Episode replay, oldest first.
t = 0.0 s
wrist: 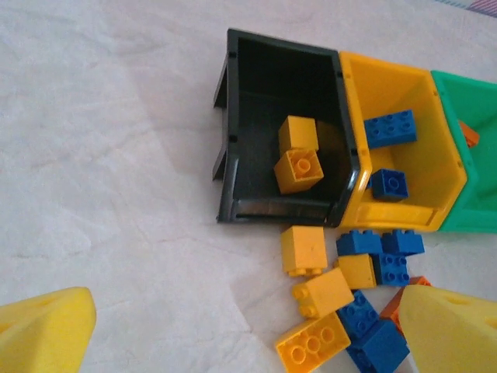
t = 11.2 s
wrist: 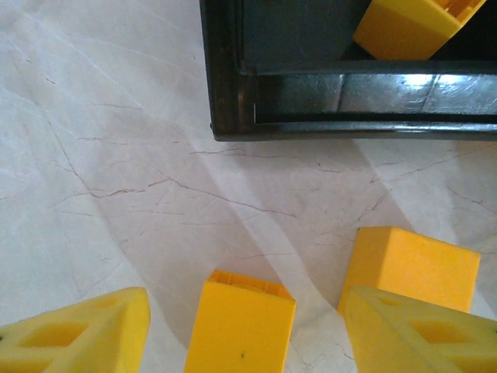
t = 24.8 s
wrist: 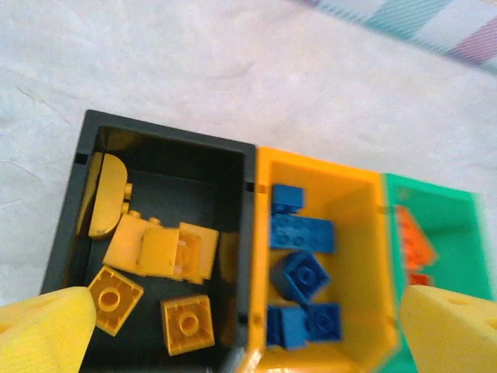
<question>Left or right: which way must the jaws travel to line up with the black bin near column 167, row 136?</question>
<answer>Left.</answer>
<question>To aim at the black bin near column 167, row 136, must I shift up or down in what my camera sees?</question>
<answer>Up.</answer>
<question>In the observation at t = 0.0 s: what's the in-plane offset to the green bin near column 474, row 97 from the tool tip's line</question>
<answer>Right 28.8cm; up 0.8cm.</answer>
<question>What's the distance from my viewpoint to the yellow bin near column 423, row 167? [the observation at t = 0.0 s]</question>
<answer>34.0cm.</answer>
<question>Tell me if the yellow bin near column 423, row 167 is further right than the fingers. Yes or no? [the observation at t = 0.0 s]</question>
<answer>Yes.</answer>
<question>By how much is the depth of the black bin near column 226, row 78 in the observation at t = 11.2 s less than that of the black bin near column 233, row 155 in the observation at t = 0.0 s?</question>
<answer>14.8cm.</answer>
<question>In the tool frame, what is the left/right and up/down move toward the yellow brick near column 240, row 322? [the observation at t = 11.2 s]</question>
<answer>Left 0.2cm; down 1.0cm.</answer>
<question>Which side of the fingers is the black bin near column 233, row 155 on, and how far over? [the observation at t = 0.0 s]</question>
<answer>Left 0.9cm.</answer>
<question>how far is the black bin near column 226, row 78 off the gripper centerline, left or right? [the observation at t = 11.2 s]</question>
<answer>Left 0.6cm.</answer>
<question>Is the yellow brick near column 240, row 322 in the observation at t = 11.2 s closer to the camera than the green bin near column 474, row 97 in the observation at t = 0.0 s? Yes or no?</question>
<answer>Yes.</answer>
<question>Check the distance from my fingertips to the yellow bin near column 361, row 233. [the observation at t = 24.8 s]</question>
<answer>20.2cm.</answer>
